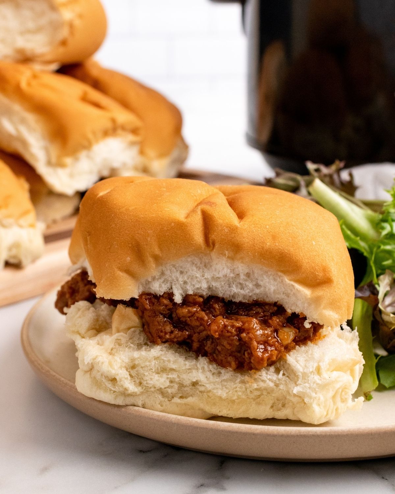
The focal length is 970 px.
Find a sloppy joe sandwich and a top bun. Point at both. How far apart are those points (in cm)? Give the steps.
Sloppy joe sandwich: at (211, 300), depth ~ 32.4 cm
Top bun: at (213, 244), depth ~ 31.4 cm
Gap in the image plane ~ 1.9 cm
Depth gap = 32.4 - 31.4 = 1.0 cm
Total distance = sqrt(gap in the image plane**2 + depth gap**2) = sqrt(1.9**2 + 1.0**2) = 2.1 cm
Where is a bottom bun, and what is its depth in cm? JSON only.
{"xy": [204, 379], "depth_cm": 31.8}
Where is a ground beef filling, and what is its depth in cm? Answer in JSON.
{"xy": [209, 324], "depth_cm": 31.8}
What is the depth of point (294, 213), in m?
0.33
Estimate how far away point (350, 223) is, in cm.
39.1
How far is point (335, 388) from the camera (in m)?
0.31
